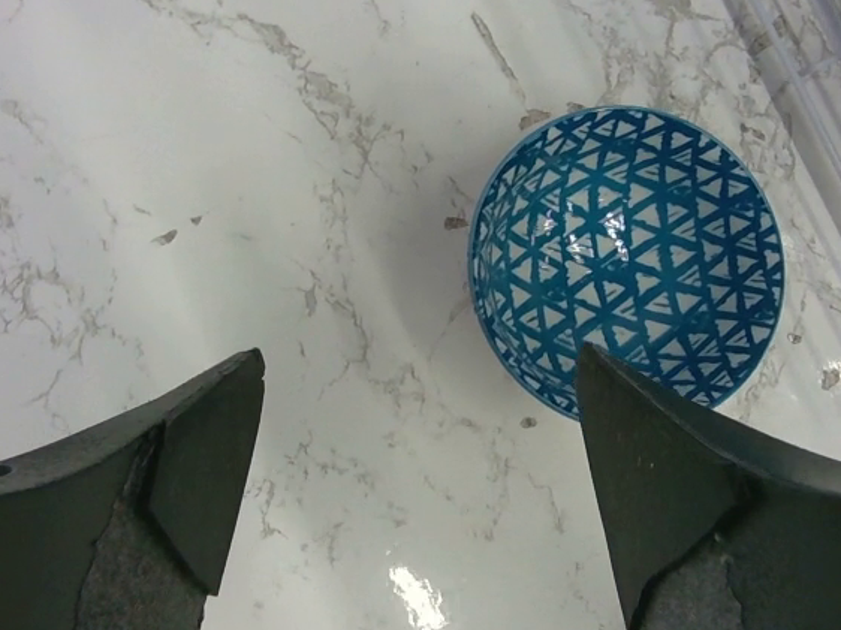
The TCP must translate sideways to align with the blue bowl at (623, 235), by 0.089 metres right.
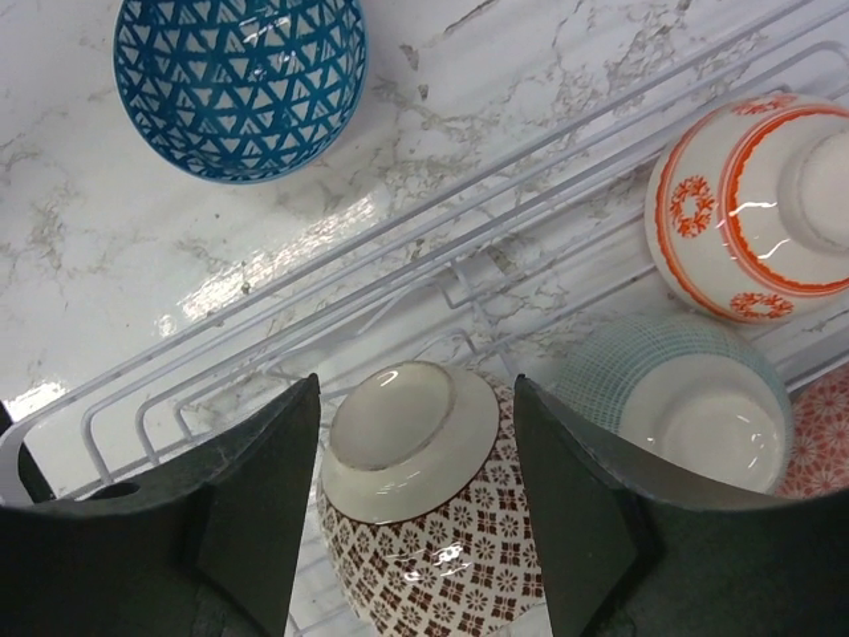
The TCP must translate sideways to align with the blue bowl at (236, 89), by 0.097 metres left.
